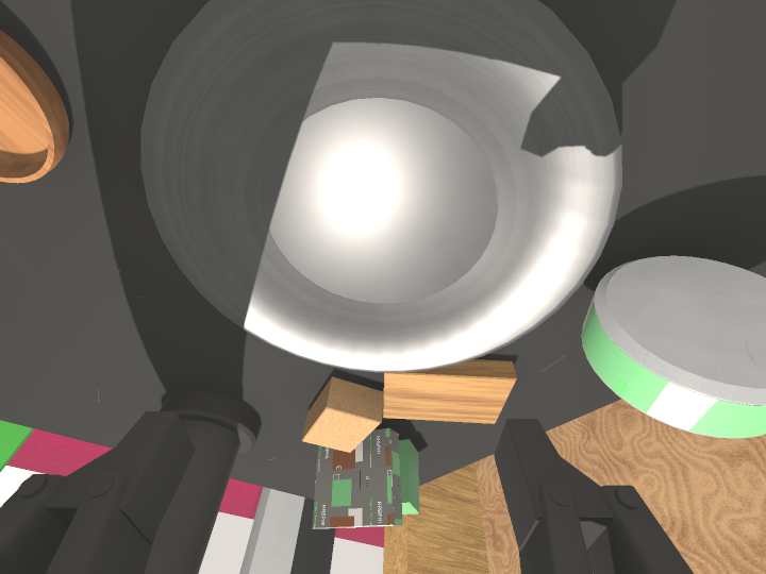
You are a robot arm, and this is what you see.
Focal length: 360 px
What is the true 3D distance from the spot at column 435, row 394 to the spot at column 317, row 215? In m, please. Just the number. 0.161
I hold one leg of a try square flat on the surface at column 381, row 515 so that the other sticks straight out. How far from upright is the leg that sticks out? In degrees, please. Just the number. 77
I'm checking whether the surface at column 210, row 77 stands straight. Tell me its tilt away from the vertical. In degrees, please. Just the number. 60
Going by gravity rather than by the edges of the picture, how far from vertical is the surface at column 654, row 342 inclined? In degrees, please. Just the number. 0
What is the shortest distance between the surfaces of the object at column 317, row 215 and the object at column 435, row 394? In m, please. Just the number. 0.016
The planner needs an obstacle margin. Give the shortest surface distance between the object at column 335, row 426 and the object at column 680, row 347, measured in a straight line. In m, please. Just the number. 0.155
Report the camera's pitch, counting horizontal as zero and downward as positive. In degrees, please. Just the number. 47
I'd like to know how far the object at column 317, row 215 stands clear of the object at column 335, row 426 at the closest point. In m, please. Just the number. 0.050
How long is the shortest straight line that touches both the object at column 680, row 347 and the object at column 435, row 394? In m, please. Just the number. 0.065
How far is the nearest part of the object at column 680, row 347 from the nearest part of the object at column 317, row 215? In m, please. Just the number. 0.009
